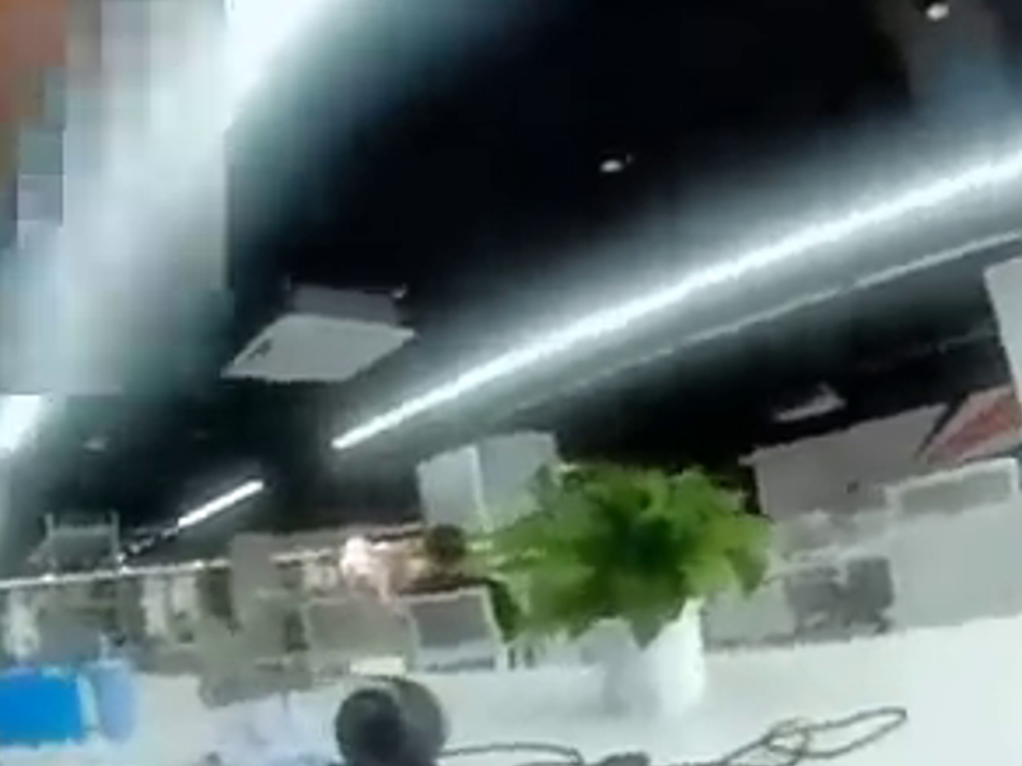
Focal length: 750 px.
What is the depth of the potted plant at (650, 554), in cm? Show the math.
Actual size ≈ 24.5 cm
Endpoints: (582, 634), (712, 483)
Apparent size = √((712 - 582)² + (634 - 483)²) = 199 px
Distance = focal length · actual size / apparent size = 750 · 24.5 / 199 = 92.3 cm
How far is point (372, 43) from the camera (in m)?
2.127
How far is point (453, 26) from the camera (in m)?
2.117
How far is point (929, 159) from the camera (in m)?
3.111
